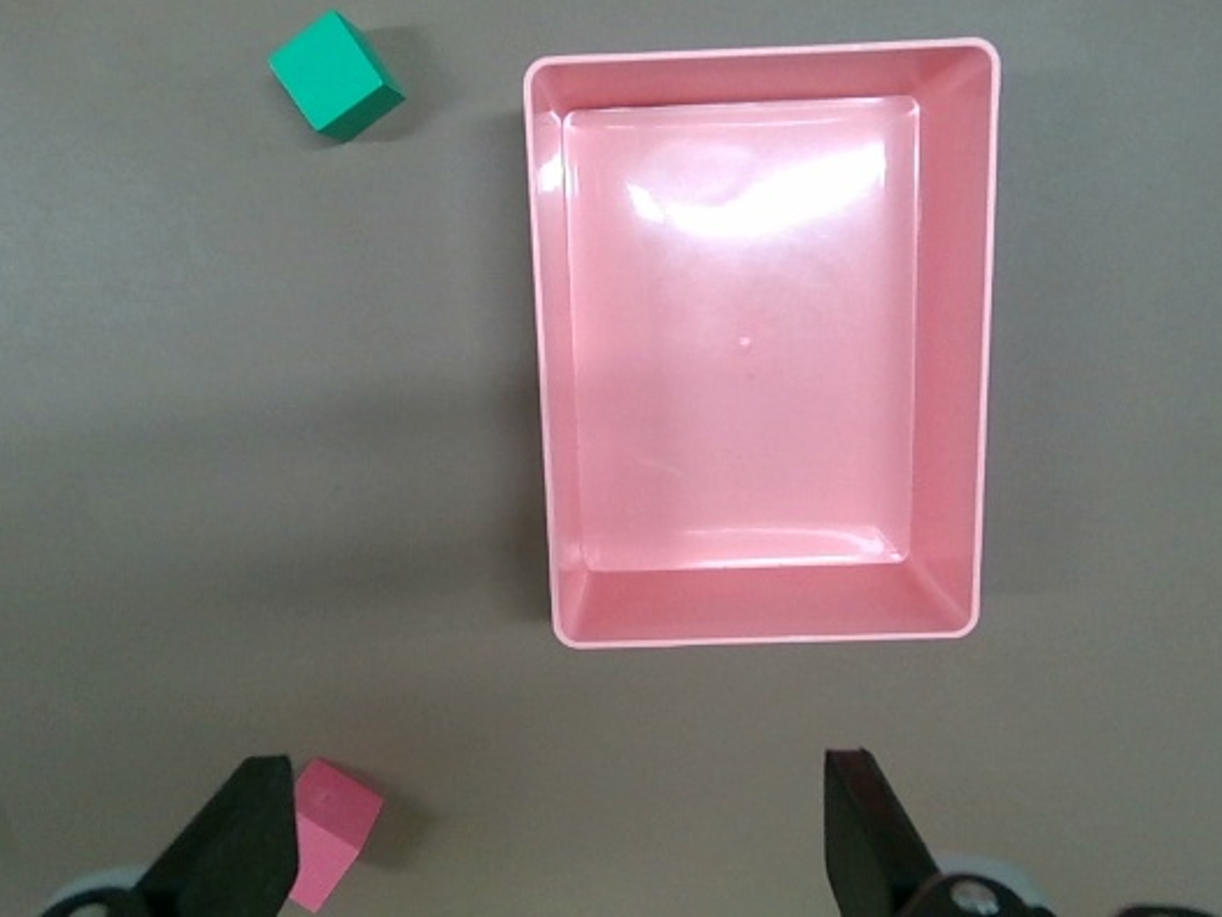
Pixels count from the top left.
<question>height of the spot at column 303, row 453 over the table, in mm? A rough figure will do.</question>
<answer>0</answer>
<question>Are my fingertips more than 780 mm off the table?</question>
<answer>no</answer>
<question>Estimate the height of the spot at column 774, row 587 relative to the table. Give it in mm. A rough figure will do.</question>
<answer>32</answer>
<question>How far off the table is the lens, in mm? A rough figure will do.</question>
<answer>578</answer>
